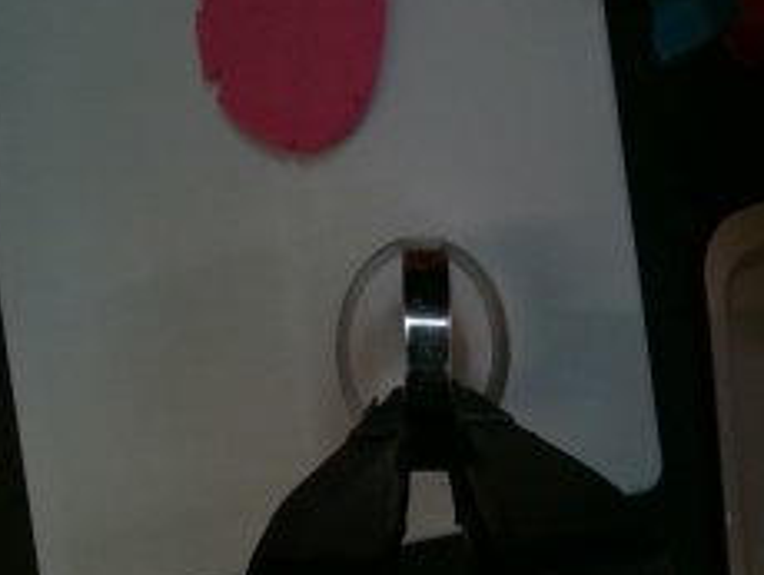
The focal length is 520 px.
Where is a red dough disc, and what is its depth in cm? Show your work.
Pixel: (290, 21)
Opposite edges: (200, 39), (380, 39)
Size in the image = 380 − 200 = 180 px
True size ≈ 7.9 cm
Distance from the camera = focal length × true size / size in the image = 520 × 7.9 / 180 = 22.8 cm
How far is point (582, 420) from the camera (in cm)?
23.4
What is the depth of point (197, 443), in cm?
23.9
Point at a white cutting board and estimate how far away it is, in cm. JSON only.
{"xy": [174, 287], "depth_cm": 23.5}
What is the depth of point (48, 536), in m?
0.24
